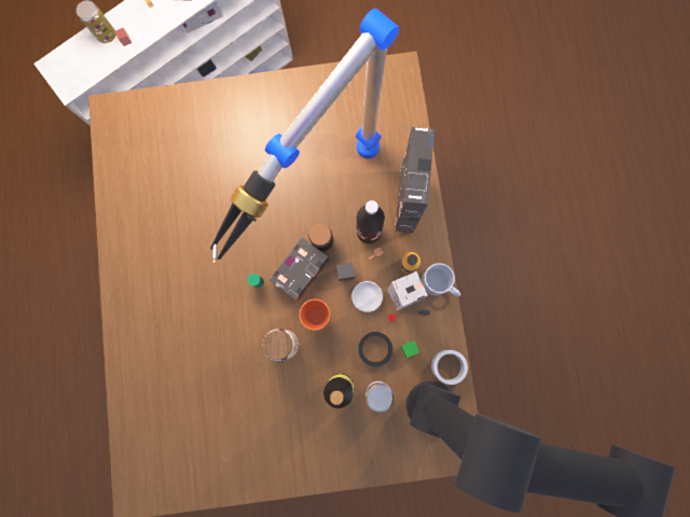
Of point (480, 246) and the box near (300, 269), the one in front from the camera's view is the box near (300, 269).
The scene depth at the cup near (314, 313) is 1.55 m.
Measured point to point, the cup near (314, 313) and the jar near (321, 237) are 0.23 m apart.
Out of point (543, 464) and the jar near (321, 237), the one further from the camera is the jar near (321, 237).
Between point (551, 500) and point (524, 462), the one more in the foreground is point (524, 462).
Subtracting the depth of point (289, 344) from that of point (564, 126) gives 1.05 m.
